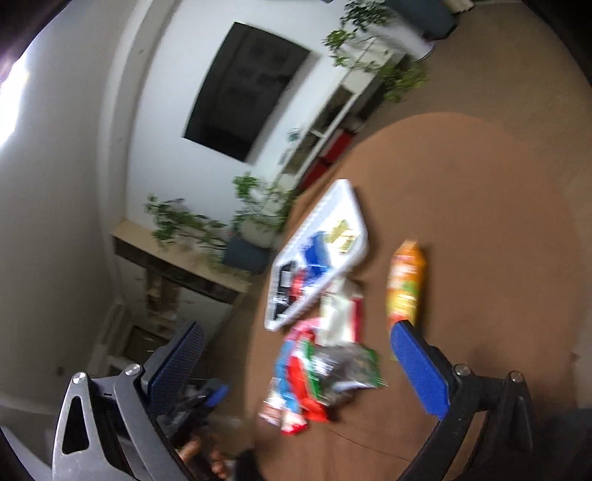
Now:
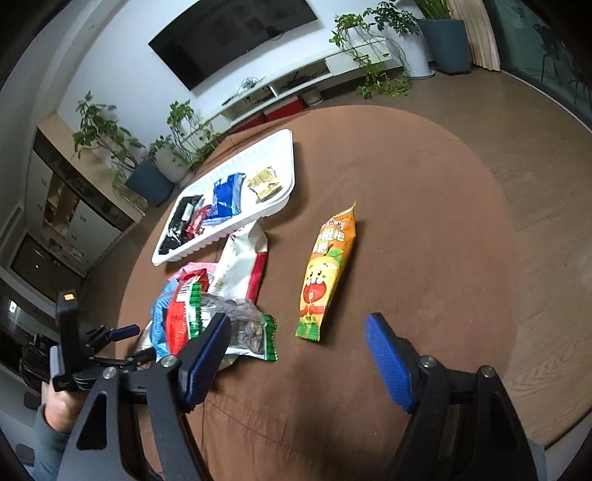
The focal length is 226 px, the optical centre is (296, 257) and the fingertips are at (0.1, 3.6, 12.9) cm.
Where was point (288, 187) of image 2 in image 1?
[362, 234]
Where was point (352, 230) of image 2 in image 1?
[420, 259]
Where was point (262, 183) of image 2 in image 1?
[340, 237]
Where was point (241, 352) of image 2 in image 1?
[355, 386]
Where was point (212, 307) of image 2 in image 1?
[325, 357]
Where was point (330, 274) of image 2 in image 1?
[407, 305]
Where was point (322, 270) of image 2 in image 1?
[398, 303]
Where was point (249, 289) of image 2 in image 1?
[353, 332]
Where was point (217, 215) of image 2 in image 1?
[312, 275]
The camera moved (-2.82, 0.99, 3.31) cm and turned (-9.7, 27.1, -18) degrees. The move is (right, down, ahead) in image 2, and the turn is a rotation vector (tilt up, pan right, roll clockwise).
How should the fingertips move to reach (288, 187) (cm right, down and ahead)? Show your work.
Same point in image 1: (362, 234)
Lens distortion: too large to triangulate
Depth ~ 23.6 cm
Right of the camera ~ -0.9 cm
Down from the camera ~ -7.6 cm
Offset = (right, down, depth) - fingertips = (-0.9, -7.6, 23.6) - (0.1, 3.6, 12.9) = (-1.0, -11.2, 10.7) cm
Is that point where the fingertips would close? no
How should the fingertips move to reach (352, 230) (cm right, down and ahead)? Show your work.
Same point in image 1: (420, 259)
Lens distortion: too large to triangulate
Depth ~ 17.7 cm
Right of the camera = (x - centre x) * depth / focal length = (352 - 296) * 17.7 / 226 = 4.4 cm
Down from the camera = (y - centre y) * depth / focal length = (230 - 257) * 17.7 / 226 = -2.1 cm
Offset = (right, down, depth) - fingertips = (4.4, -2.1, 17.7) - (0.1, 3.6, 12.9) = (4.3, -5.7, 4.8) cm
Is that point where the fingertips would close? no
